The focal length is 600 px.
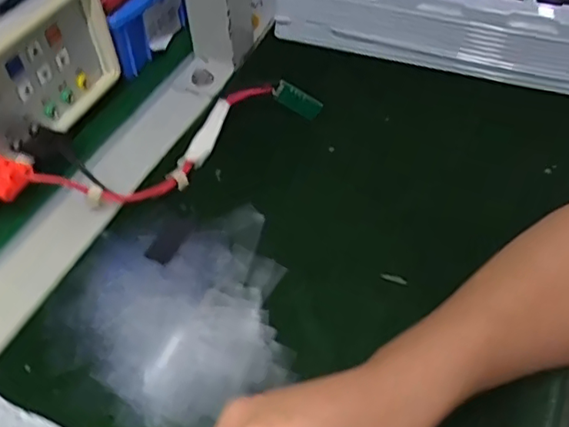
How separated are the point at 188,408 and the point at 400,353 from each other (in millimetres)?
121

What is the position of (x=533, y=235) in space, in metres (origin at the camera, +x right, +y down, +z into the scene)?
(0.135, 0.012, 0.325)

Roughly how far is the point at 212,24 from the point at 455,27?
7.27 inches

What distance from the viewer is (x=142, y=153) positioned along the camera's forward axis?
45.3 centimetres

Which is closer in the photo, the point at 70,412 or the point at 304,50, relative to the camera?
the point at 70,412

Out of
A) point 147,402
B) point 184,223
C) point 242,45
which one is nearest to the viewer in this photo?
point 147,402

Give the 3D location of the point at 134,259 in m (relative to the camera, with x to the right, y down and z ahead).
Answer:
(-0.096, 0.029, 0.380)

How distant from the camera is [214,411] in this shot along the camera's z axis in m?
0.32

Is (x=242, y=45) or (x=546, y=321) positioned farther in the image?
(x=242, y=45)

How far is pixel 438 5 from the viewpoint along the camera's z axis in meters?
0.43

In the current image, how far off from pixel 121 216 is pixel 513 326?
255 mm

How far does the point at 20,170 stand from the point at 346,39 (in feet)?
0.88

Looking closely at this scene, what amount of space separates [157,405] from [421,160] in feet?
0.83

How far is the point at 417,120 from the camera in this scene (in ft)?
1.56

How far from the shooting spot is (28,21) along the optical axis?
38.1cm

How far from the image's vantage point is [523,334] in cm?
28.5

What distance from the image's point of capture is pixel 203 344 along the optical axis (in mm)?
340

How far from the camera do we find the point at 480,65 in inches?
18.12

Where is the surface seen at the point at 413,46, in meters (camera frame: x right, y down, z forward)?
(0.101, -0.131, 0.468)

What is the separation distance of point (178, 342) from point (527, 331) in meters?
0.19

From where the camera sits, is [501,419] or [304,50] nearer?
[501,419]

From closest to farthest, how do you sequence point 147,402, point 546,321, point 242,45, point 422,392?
point 422,392
point 546,321
point 147,402
point 242,45

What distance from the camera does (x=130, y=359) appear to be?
33.7 centimetres
